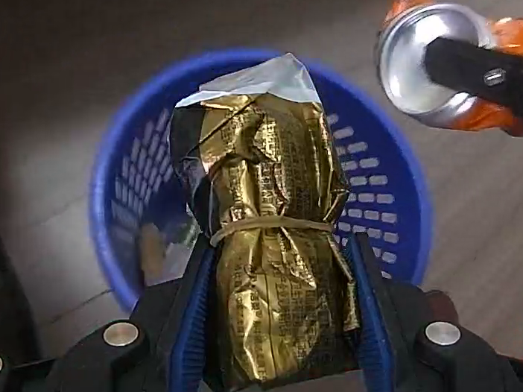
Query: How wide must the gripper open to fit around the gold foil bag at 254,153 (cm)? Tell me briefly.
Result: Width-wise, the gold foil bag at 254,153 comes in at 3.4 centimetres.
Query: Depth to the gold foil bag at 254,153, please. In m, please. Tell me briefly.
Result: The range from the camera to the gold foil bag at 254,153 is 0.110 metres.
